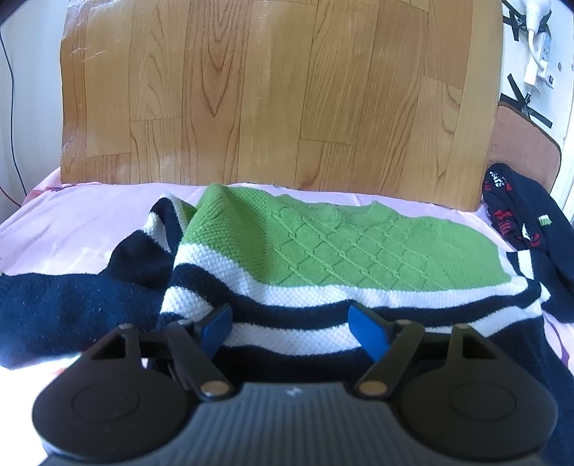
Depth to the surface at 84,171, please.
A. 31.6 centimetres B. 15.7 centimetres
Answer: A.
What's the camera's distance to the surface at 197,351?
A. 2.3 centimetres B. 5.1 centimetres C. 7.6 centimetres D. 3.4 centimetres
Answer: C.
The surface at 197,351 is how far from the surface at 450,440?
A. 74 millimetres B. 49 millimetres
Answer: A.
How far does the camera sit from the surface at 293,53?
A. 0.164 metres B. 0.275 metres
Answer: B.
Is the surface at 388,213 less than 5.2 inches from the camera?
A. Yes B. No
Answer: B.
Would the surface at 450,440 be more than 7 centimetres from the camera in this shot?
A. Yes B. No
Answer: B.
